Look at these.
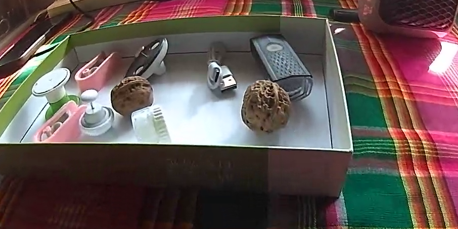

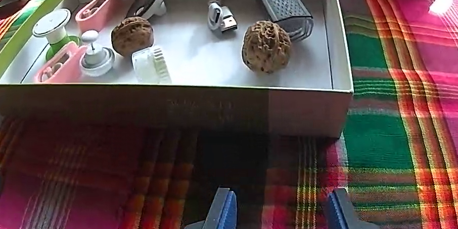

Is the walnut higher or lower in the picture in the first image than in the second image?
Lower.
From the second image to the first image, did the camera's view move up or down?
Up.
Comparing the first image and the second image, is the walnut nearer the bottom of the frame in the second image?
No.
